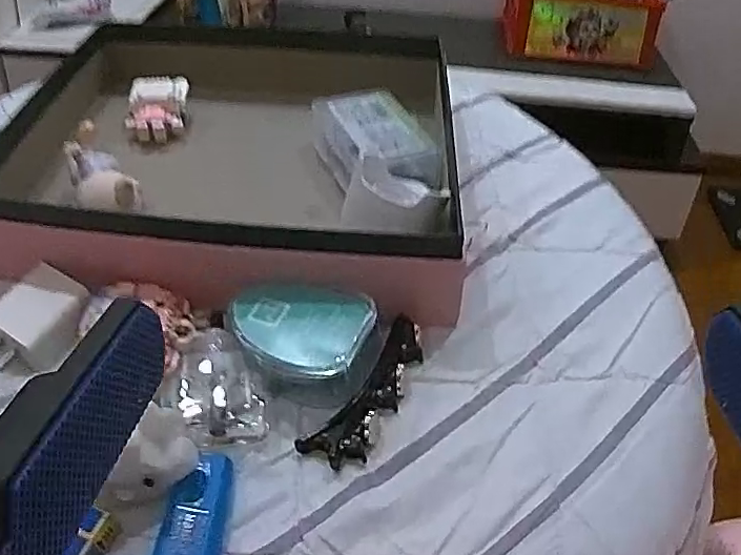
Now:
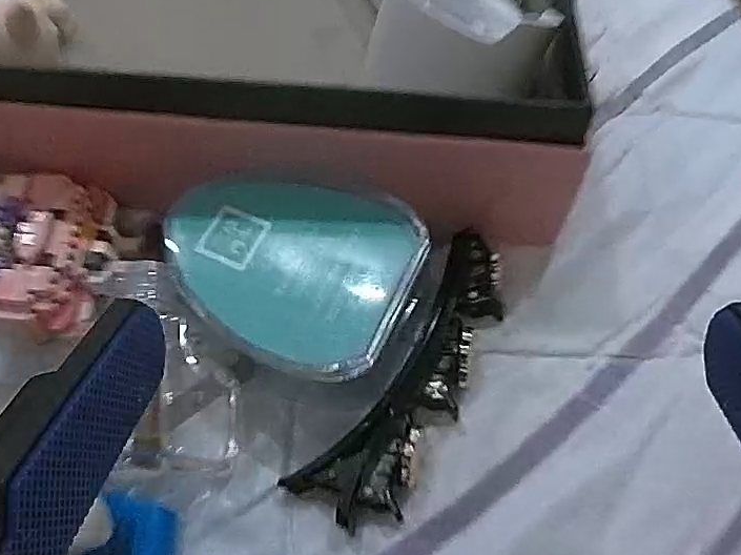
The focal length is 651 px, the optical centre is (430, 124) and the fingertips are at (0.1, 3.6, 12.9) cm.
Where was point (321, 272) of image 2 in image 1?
[317, 326]
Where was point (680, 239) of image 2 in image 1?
[537, 319]
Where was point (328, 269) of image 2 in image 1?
[322, 325]
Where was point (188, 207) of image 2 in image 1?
[240, 299]
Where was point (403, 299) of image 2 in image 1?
[365, 337]
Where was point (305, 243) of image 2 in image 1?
[309, 313]
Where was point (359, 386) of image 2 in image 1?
[340, 396]
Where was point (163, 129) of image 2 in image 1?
[218, 254]
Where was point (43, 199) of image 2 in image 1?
[146, 296]
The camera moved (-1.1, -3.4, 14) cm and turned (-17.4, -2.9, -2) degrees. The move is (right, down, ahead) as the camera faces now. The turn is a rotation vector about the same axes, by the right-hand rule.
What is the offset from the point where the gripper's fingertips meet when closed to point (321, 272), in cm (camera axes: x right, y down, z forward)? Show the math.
Match in image 1: (317, 326)
Lens distortion: too large to triangulate
Depth by eye ~ 15.3 cm
Right of the camera = (x - centre x) * depth / focal length = (321 - 430) * 15.3 / 651 = -2.6 cm
Down from the camera = (y - centre y) * depth / focal length = (272 - 124) * 15.3 / 651 = 3.5 cm
From the fingertips = (right, down, depth) - fingertips = (-2.6, 3.5, 15.3) - (0.1, 3.6, 12.9) = (-2.7, -0.1, 2.4) cm
Would the fingertips close on that exact spot? no
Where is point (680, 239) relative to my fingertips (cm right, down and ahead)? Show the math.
Match in image 1: (537, 319)
Lens distortion: too large to triangulate
Depth by eye ~ 19.8 cm
Right of the camera ~ 8.1 cm
Down from the camera ~ 3.7 cm
From the fingertips = (right, down, depth) - fingertips = (8.1, 3.7, 19.8) - (0.1, 3.6, 12.9) = (8.0, 0.1, 6.9) cm
Would the fingertips close on that exact spot? no
